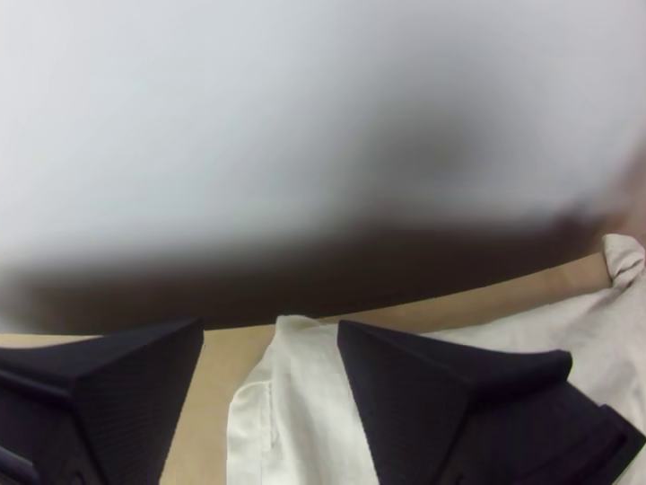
The spot at 184,418 sits 0.121 m from the camera.
The distance between the lens and the spot at 36,340 is 0.120 m.
Relative to the camera, the spot at 475,126 sits at a depth of 0.224 m.
